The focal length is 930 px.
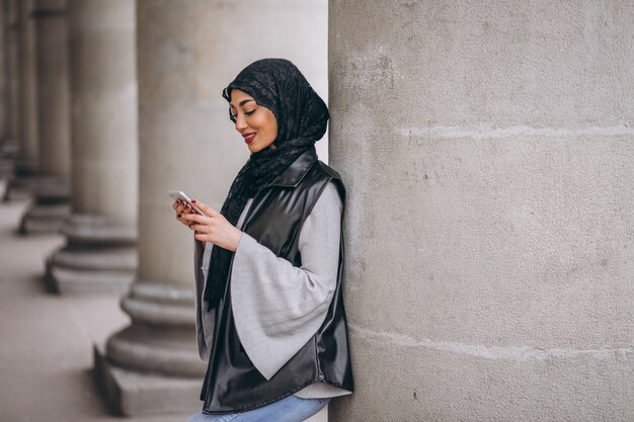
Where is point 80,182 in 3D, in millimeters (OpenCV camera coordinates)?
(-2808, -337, 11055)

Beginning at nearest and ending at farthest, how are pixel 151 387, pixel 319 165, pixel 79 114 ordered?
pixel 319 165 → pixel 151 387 → pixel 79 114

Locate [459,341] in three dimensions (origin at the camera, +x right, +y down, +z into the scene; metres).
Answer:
(0.43, 0.39, 2.79)

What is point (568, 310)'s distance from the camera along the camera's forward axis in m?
2.66

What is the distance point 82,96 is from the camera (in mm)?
10875

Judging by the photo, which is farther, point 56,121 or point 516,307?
point 56,121

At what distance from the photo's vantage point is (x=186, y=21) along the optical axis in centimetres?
638

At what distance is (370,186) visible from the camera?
2.98 meters

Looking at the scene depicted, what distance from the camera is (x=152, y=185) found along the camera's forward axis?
6.66m

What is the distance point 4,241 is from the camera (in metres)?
14.7

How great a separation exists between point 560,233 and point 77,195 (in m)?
9.22

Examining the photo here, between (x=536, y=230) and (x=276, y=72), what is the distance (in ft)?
3.48

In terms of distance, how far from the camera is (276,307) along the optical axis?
9.81ft

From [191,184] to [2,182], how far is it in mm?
23608

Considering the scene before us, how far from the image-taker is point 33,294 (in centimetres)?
1059

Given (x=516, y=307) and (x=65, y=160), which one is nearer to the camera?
(x=516, y=307)

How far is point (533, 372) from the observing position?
2699 mm

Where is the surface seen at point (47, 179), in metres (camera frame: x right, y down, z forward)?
(-4.37, -0.51, 15.09)

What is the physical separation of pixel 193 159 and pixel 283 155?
3.29 metres

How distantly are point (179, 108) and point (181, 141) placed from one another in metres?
0.23

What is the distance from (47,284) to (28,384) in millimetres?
4267

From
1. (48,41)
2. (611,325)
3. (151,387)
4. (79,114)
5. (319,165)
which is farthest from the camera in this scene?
(48,41)
